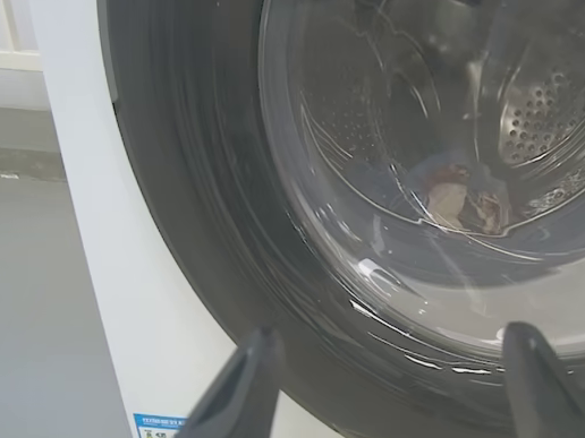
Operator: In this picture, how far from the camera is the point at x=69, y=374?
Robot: 77.1 cm
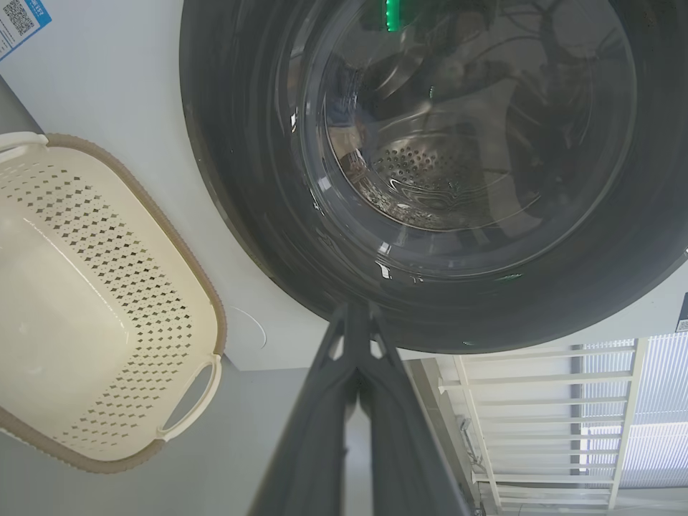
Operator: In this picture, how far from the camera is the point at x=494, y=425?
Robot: 194.8 cm
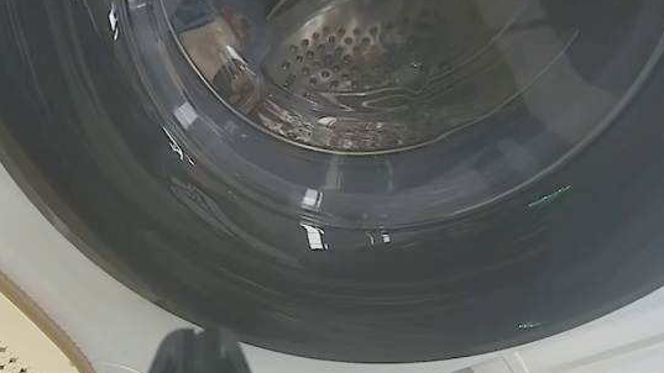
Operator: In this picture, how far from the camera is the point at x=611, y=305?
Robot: 39.3 cm
